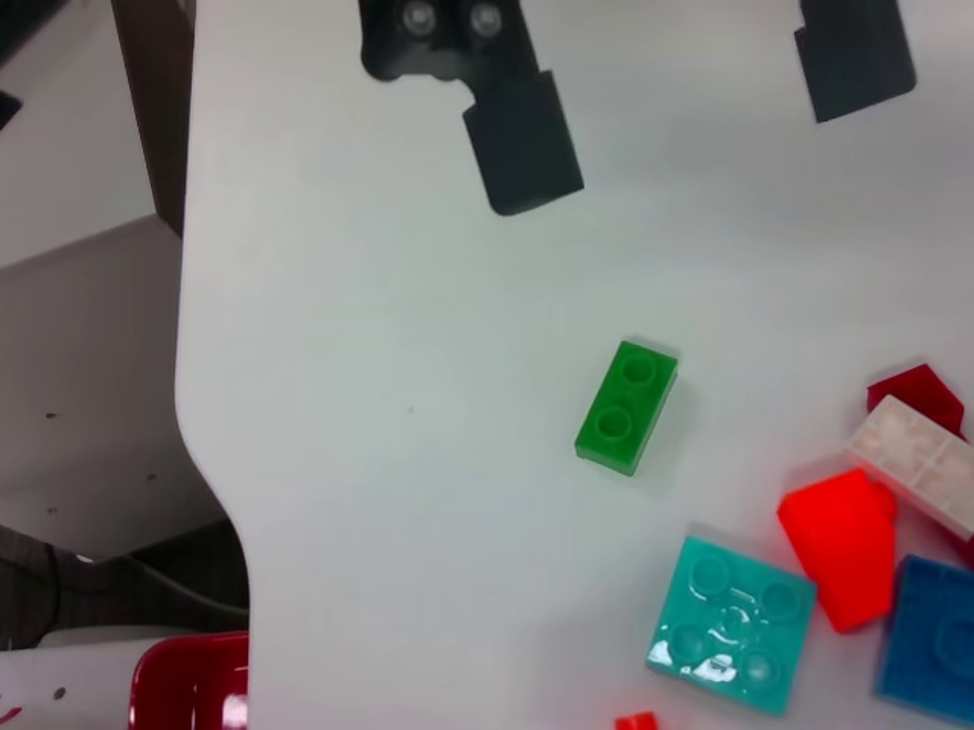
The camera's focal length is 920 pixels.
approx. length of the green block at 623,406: 3 cm
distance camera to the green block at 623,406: 23 cm
